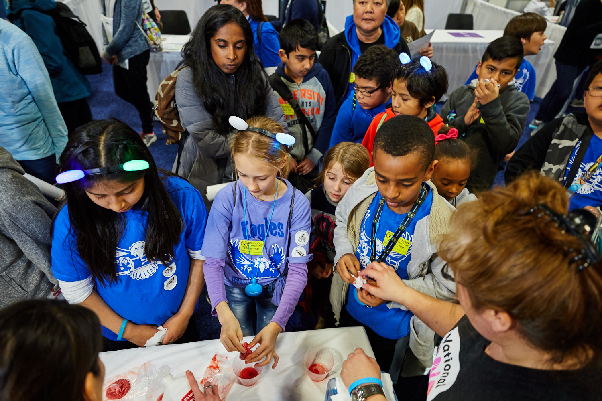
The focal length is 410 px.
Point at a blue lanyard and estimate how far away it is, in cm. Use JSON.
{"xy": [266, 227], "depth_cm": 121.8}
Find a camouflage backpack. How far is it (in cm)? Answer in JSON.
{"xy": [169, 109], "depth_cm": 166.5}
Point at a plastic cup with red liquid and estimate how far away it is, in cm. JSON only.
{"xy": [246, 370], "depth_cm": 100.9}
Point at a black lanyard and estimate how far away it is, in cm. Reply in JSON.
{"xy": [399, 228], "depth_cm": 110.5}
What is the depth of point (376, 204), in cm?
116.8
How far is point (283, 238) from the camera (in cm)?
122.1
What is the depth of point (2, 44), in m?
1.47
